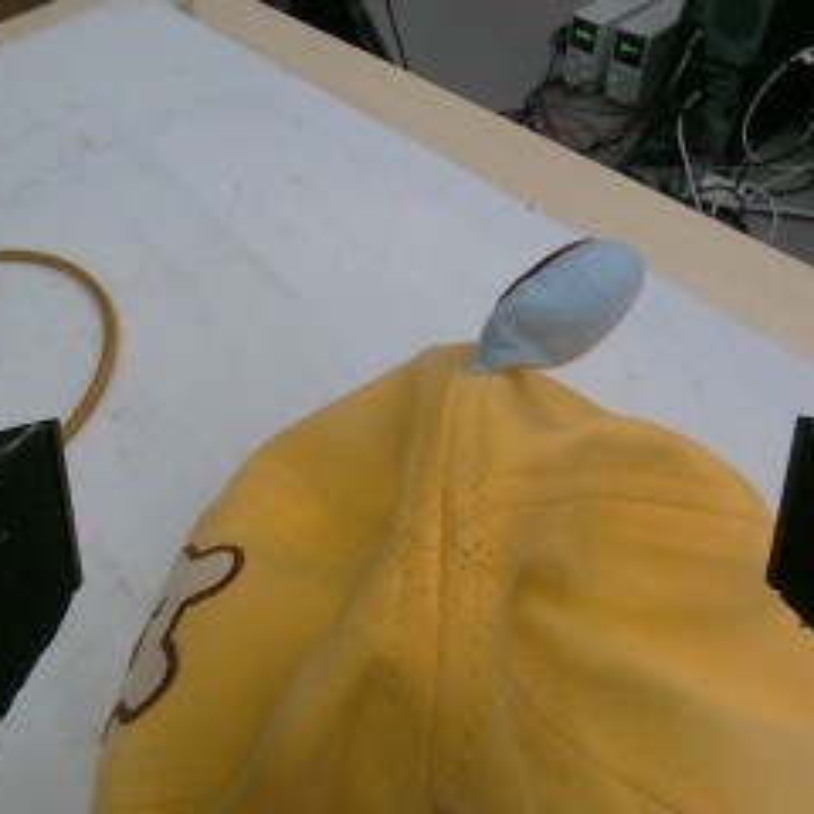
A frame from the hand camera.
In reality, the small pale blue ear is 0.019 m wide.
The distance between the camera and the small pale blue ear comes out to 0.128 m.
Physically, the small pale blue ear is about 0.035 m in length.
